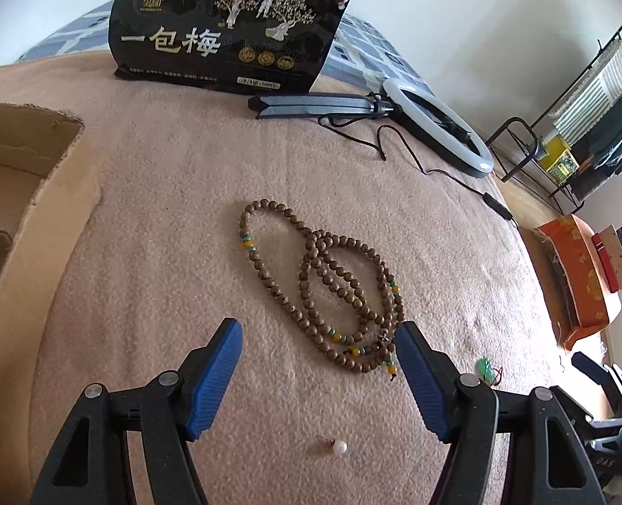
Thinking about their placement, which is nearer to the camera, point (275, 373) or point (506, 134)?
point (275, 373)

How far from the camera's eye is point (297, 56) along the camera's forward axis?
8.85 inches

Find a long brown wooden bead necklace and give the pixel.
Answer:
(325, 284)

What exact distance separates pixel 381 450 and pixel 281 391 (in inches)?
3.08

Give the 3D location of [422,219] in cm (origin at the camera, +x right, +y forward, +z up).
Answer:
(11.3, 26.6, 3.4)

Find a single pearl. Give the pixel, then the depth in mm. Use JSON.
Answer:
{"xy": [341, 446], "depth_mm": 131}

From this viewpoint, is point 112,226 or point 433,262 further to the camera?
point 433,262

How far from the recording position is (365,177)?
0.263 meters

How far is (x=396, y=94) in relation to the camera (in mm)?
369

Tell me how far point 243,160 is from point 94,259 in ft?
0.452

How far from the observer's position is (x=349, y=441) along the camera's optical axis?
0.450 feet

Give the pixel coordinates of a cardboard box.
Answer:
(24, 185)

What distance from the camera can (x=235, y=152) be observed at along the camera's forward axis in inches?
8.44

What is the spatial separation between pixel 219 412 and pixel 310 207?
158 mm

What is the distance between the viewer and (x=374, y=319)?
0.576 ft

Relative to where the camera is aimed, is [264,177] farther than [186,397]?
Yes

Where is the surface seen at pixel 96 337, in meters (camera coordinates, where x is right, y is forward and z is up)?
(-0.118, 0.112, -0.047)

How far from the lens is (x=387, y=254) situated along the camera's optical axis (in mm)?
222

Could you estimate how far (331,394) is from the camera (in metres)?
0.150

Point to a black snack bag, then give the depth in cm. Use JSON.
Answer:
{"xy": [230, 28], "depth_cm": 19.2}

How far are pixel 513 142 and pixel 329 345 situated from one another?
7.525 feet
